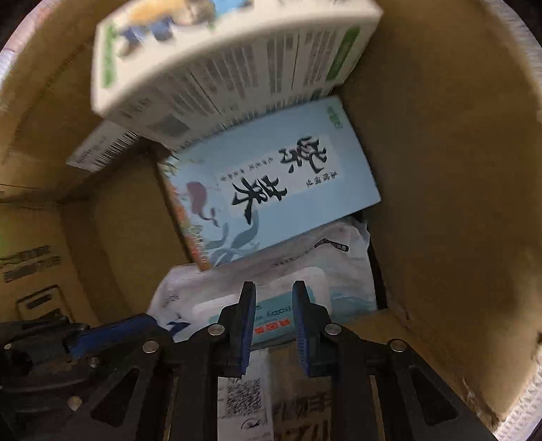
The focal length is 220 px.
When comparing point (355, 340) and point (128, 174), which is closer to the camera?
point (355, 340)

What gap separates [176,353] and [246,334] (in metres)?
0.03

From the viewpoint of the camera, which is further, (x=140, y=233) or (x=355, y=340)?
(x=140, y=233)

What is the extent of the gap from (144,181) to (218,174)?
0.334ft

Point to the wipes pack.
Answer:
[270, 296]

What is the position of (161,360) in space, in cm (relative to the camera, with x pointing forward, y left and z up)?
(5.3, 3.6, -4.5)

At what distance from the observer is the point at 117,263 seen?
18.3 centimetres

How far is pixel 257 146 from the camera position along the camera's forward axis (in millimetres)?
128

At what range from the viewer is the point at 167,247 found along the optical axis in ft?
0.61

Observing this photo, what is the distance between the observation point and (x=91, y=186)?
0.17m

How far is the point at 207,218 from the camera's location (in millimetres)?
131

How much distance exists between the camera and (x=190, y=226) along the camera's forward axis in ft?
0.43

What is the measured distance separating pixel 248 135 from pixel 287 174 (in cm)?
3.4

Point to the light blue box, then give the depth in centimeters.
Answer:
(270, 193), 12.9 centimeters

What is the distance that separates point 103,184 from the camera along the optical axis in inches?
6.78

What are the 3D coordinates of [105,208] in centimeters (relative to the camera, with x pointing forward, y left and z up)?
(17.6, 16.9, 1.4)

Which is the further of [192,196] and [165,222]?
[165,222]

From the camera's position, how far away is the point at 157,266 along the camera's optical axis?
187mm

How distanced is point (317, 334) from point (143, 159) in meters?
0.20
